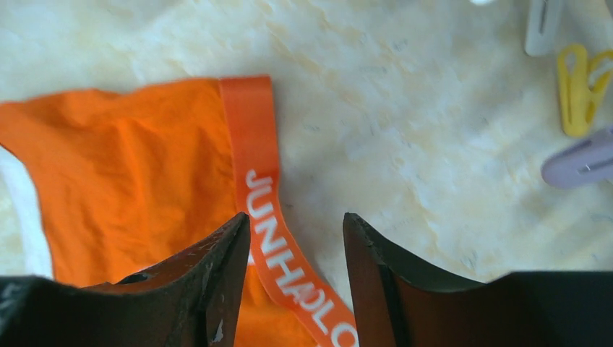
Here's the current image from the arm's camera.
What horizontal direction, left or right, takes the yellow clothespin at (584,81) to the orange cloth at (124,155) in this picture?
left
Would the gripper's fingertips stop short of the orange cloth at (124,155) on a forward move of 130 millimetres?
no
With respect to the picture, does the yellow clothespin at (584,81) head down or up to reach the orange cloth at (124,155)?
down
gripper goes 50 millimetres forward, fingertips short of the yellow clothespin at (584,81)?
yes
